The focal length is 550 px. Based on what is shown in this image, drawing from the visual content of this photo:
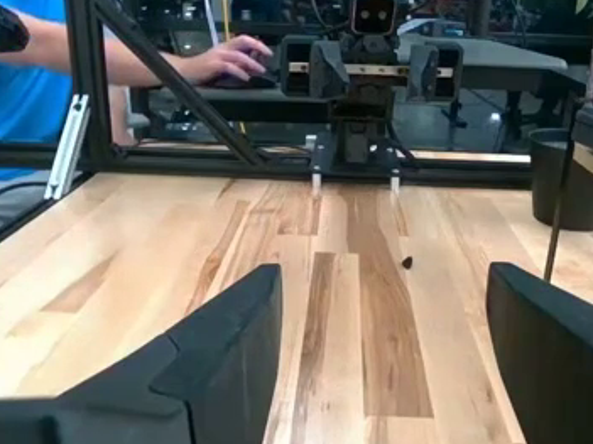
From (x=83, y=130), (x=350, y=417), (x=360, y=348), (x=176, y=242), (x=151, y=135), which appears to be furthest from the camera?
(x=151, y=135)

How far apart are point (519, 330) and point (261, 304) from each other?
4.3cm

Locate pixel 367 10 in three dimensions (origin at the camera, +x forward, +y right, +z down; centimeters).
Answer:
(55.7, 7.4, -22.0)

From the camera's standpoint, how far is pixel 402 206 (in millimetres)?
676

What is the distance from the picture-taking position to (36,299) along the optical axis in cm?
47.0

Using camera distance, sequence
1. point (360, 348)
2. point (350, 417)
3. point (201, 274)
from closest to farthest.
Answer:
point (350, 417)
point (360, 348)
point (201, 274)

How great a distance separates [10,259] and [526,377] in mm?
541

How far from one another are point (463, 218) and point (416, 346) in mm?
273

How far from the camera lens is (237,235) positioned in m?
0.596

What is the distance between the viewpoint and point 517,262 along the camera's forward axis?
1.774ft

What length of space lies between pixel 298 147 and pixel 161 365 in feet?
2.558

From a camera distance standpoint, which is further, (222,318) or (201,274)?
(201,274)

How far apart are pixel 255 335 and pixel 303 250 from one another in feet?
1.569

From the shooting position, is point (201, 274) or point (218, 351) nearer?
point (218, 351)

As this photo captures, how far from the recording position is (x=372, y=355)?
0.402 metres

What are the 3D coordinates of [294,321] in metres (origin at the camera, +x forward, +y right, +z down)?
(0.445, 0.000, 0.079)

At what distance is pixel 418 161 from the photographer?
0.784 meters

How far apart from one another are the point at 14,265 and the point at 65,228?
86mm

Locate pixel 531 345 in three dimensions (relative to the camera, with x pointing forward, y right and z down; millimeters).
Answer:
(85, 37, 20)

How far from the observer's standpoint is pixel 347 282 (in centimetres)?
50.0

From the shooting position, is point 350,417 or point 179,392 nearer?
point 179,392

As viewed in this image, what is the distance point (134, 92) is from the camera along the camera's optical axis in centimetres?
83.7

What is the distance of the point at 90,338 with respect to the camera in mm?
422
